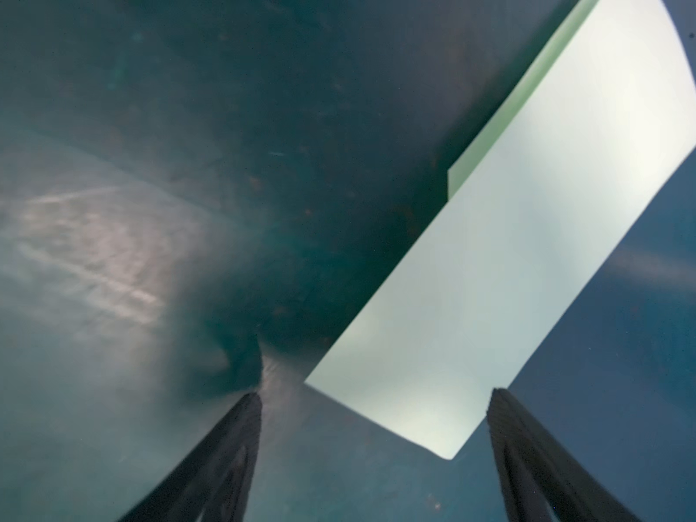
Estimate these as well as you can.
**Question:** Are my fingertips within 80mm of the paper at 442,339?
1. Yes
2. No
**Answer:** 1

